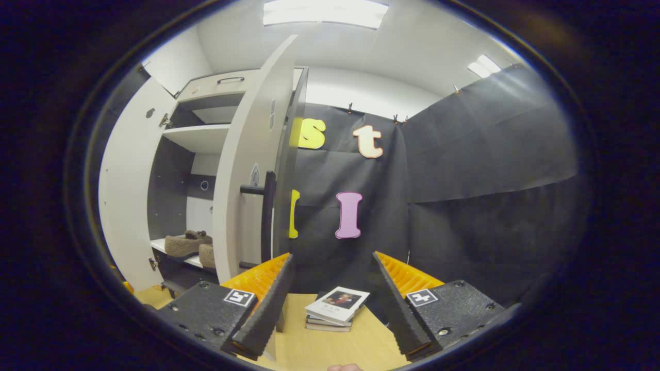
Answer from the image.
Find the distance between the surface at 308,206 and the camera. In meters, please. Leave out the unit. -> 0.86
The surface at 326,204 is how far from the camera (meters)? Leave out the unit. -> 0.89
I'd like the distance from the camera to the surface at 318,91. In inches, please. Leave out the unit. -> 41
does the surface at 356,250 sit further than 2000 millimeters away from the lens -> no
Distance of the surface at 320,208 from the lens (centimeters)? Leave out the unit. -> 88
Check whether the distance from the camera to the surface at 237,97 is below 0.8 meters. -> yes
